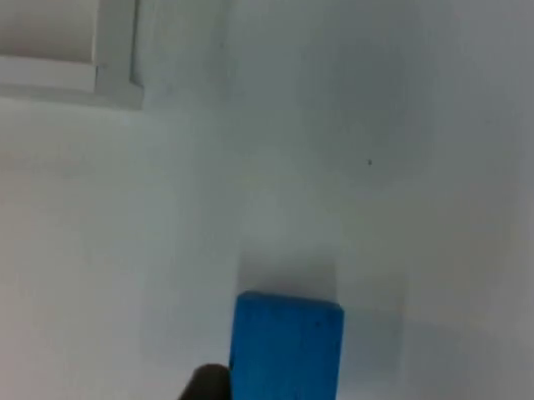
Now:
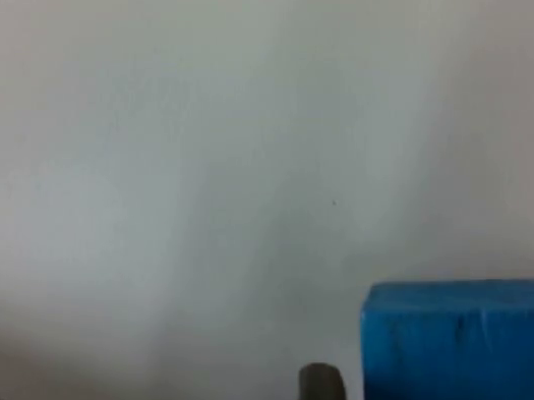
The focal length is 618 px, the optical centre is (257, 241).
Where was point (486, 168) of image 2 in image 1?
out of view
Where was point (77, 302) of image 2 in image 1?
out of view
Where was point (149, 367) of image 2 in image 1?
out of view
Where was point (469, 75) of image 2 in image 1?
out of view
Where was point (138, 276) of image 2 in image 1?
out of view
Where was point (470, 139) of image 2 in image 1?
out of view
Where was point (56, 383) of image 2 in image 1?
out of view
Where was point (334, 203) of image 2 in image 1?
out of view
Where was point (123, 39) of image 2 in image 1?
out of view
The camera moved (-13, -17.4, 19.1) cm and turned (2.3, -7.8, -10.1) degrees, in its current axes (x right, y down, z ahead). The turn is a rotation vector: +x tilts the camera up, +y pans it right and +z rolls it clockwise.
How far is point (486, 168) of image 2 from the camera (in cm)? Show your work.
Same point in image 1: out of view, so can't triangulate
Depth by eye ≈ 17.3 cm
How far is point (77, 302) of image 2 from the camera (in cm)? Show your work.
Same point in image 1: out of view, so can't triangulate
Depth by eye ≈ 19.1 cm
